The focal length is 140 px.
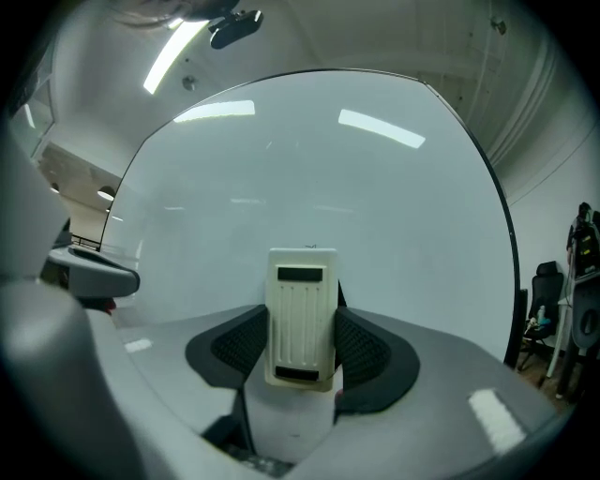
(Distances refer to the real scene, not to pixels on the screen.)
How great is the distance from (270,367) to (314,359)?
0.037 meters

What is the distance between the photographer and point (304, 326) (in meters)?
0.092

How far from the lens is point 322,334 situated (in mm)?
91

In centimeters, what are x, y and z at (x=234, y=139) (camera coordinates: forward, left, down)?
(21.7, 12.3, -18.1)

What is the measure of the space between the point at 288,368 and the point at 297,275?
76 mm

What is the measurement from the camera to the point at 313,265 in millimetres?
99

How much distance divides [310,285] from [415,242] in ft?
0.457

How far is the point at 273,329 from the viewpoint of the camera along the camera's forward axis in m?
0.094

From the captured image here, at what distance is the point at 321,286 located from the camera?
0.315 feet

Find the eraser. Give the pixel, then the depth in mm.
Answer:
(302, 318), 93 mm

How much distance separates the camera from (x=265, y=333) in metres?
0.094

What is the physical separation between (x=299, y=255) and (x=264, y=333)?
0.065m

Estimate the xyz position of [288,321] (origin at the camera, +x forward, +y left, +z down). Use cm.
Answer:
(9.4, 0.9, 6.1)

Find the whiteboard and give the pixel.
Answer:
(319,187)

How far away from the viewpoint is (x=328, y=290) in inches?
3.76

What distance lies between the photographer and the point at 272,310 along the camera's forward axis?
0.096 metres
